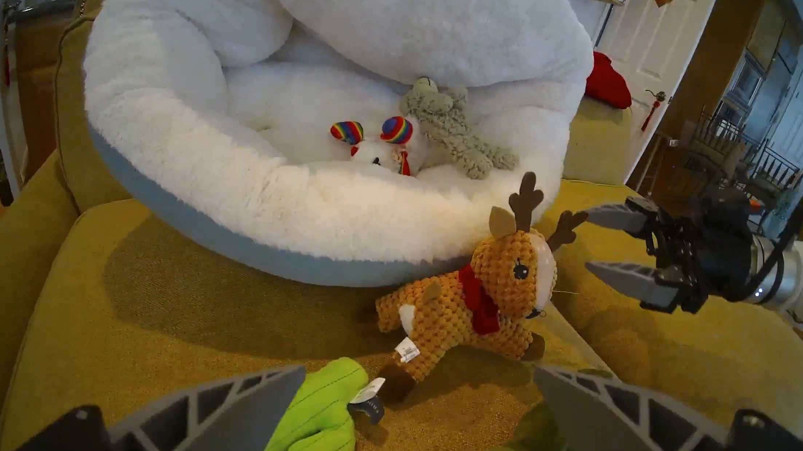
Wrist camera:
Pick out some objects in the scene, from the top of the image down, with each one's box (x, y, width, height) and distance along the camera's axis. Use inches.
- red cushion: [585, 51, 46, 58], 31.0 in
- gray-green plush toy: [400, 77, 118, 102], 14.0 in
- wooden chair: [674, 111, 78, 84], 99.4 in
- white rainbow-eared plush toy: [330, 116, 92, 60], 14.2 in
- orange reindeer plush toy: [372, 172, 215, 230], 10.2 in

